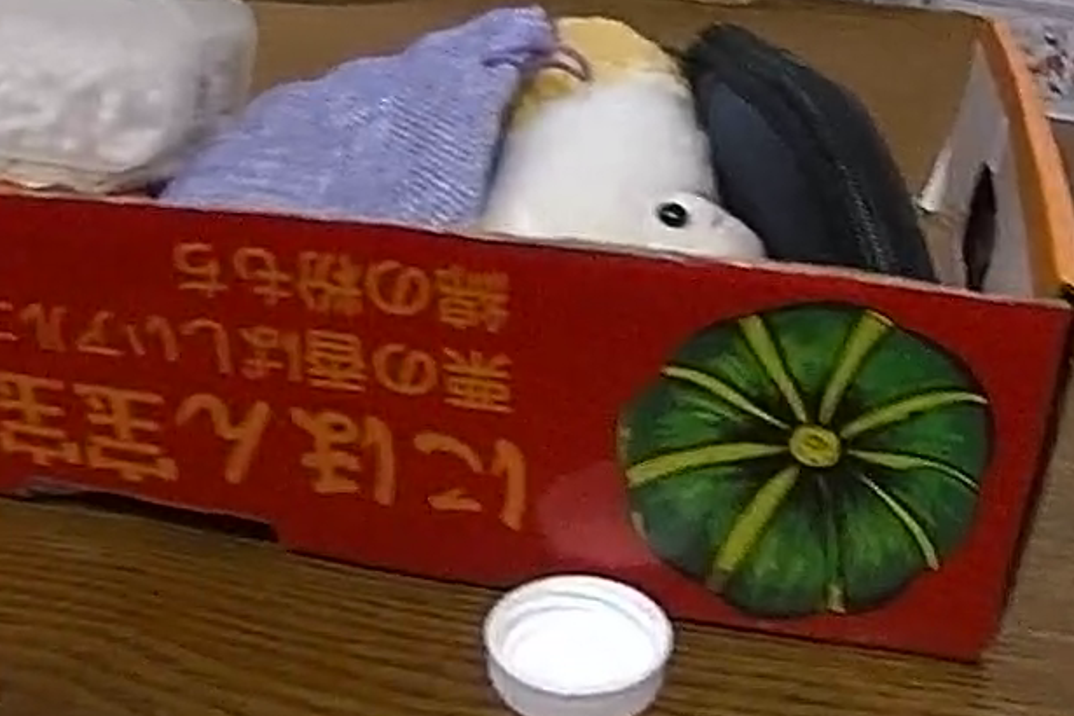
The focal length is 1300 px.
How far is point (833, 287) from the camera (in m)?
0.189
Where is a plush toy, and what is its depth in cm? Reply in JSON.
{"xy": [603, 154], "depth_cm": 27.3}
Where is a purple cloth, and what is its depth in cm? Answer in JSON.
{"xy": [379, 138], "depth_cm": 30.0}
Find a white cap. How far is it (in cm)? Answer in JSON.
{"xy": [573, 650], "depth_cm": 20.8}
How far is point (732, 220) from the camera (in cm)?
26.9
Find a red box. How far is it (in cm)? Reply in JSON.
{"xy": [816, 453], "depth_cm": 20.4}
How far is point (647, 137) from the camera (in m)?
0.280
